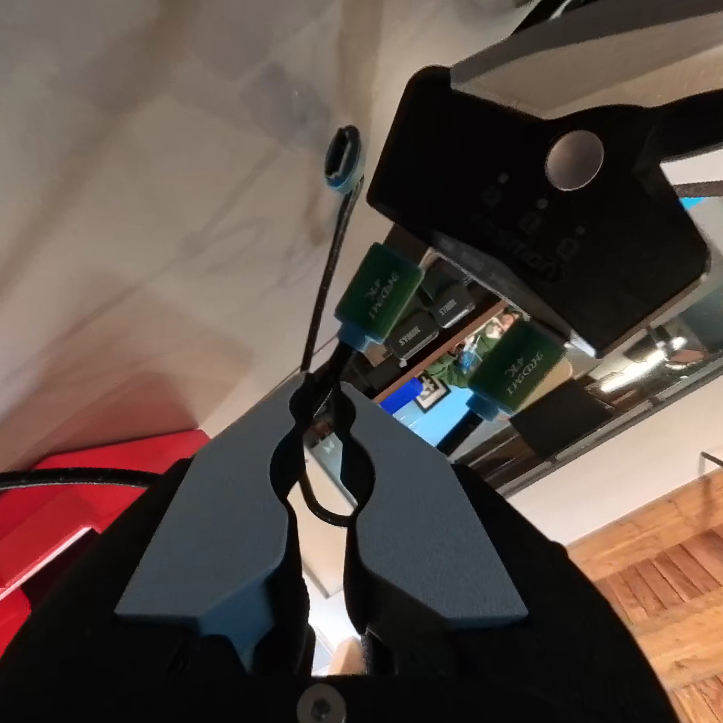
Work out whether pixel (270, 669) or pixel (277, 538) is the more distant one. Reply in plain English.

Pixel (270, 669), it's more distant.

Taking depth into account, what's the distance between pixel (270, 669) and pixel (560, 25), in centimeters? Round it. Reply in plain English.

Estimated: 20 centimetres.

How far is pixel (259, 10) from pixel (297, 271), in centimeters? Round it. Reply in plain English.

roughly 17 centimetres

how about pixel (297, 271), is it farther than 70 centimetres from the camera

nope

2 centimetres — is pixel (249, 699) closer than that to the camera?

nope

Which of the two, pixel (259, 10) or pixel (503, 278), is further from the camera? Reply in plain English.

It would be pixel (503, 278).

